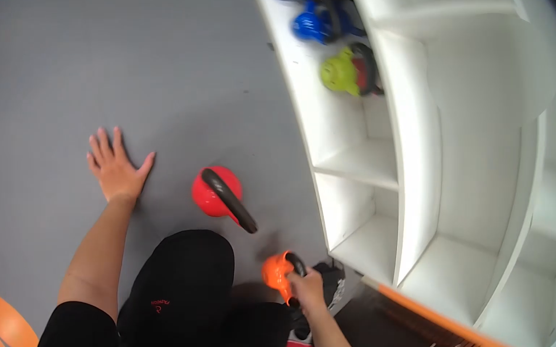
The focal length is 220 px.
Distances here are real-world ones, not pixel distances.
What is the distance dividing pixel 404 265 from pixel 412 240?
0.258 ft

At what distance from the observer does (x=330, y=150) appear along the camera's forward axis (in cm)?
71.9

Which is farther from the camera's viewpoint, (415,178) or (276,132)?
(276,132)

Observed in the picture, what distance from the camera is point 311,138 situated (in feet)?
2.206

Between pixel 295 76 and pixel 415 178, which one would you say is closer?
pixel 415 178

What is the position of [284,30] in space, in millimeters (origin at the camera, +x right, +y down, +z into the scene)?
(25, -430, 567)

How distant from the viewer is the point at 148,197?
45.3 cm

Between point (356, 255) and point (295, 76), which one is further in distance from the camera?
point (356, 255)

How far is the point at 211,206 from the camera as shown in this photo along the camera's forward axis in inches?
17.92

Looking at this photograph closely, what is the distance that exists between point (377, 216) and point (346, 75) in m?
0.660

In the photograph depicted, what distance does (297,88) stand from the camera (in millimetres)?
620

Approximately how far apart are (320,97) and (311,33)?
205mm

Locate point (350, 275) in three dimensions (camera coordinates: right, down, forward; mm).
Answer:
(387, 523, 1038)

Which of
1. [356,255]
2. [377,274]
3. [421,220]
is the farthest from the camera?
[356,255]

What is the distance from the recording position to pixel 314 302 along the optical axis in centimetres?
41.0

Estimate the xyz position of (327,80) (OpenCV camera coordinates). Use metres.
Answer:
(0.152, -0.287, 0.633)

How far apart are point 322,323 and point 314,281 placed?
102 mm

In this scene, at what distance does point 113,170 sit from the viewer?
1.240 ft

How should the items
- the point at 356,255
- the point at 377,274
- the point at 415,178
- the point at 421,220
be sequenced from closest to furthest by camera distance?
1. the point at 415,178
2. the point at 421,220
3. the point at 377,274
4. the point at 356,255

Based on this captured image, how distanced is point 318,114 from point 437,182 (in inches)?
17.99

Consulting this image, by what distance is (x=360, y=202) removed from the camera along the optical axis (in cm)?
84.1

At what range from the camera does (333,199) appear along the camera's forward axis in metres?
0.752

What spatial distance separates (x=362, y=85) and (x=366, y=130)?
294mm
